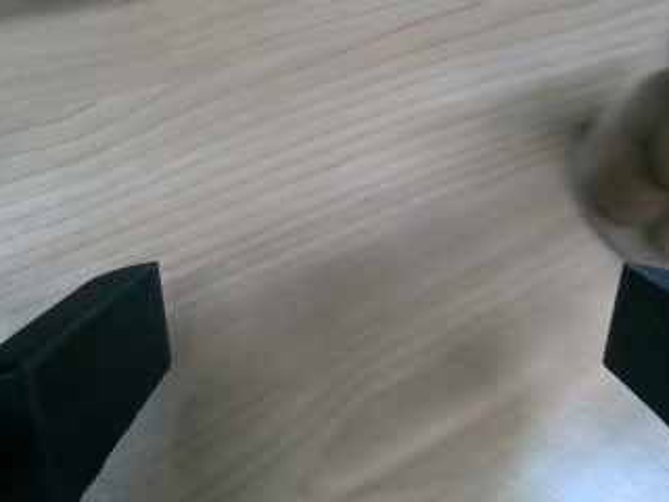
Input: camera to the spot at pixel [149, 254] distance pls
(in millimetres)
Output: 166 mm or so.
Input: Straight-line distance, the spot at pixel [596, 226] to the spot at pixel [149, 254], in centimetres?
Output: Around 18.4 cm.
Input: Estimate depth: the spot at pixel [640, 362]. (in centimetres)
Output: Depth: 8.4 cm.
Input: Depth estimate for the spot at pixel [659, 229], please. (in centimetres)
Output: Approximately 16.5 cm.
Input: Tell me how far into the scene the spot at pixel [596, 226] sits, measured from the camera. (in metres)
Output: About 0.195 m.
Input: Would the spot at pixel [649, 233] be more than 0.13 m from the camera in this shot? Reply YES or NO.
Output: YES
